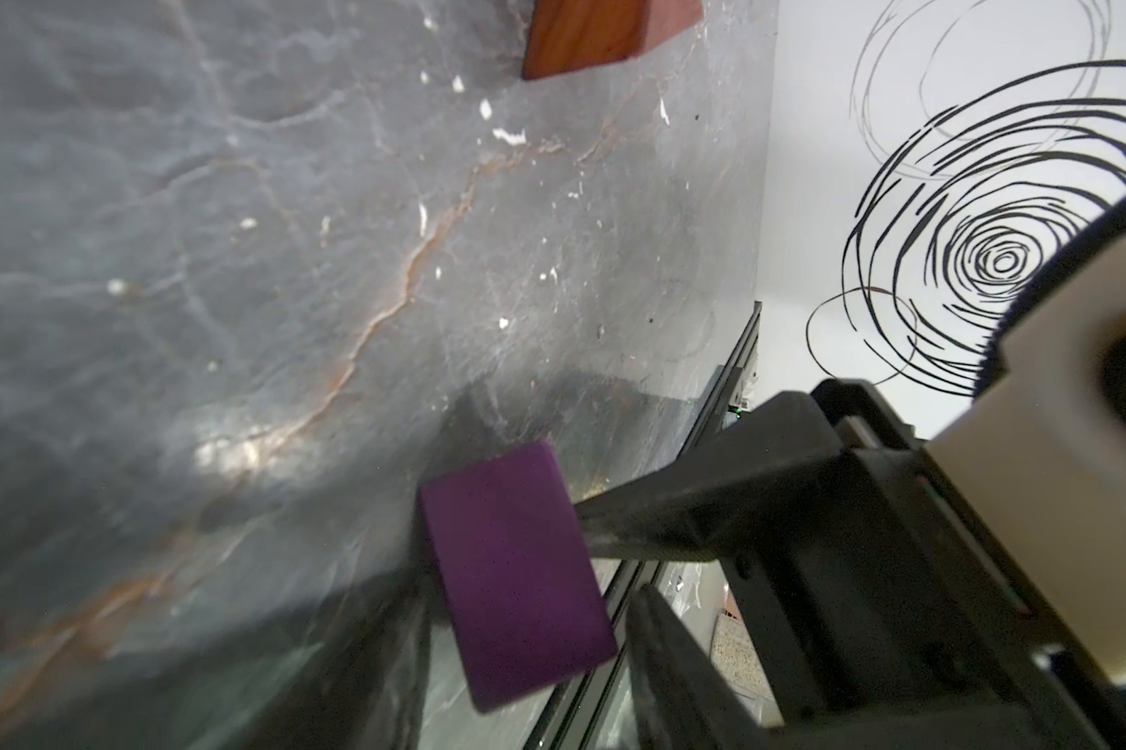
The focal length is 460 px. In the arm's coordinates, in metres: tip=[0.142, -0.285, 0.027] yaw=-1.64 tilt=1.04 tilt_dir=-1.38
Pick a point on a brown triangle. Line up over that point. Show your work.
Brown triangle: at (610, 1)
Going straight down, the gripper lands at: (524, 604)
Offset right in the image ≈ 0.039 m
Offset up in the image ≈ 0.116 m
Image right, in the arm's axes = (cos(yaw), sin(yaw)) = (cos(-1.64), sin(-1.64)) = (-0.069, -0.998)
Image up, in the arm's axes = (-sin(yaw), cos(yaw)) = (0.998, -0.069)
Move = offset right × image right + offset up × image up = 0.039 × (-0.069, -0.998) + 0.116 × (0.998, -0.069) = (0.113, -0.047) m
Target = tip + move = (0.142, -0.285) + (0.113, -0.047) = (0.255, -0.332) m
Length of the move = √(0.113² + (-0.047)²) = 0.122 m
Lined up before the move (within 0.02 m)? 0.122 ≥ 0.02, so no
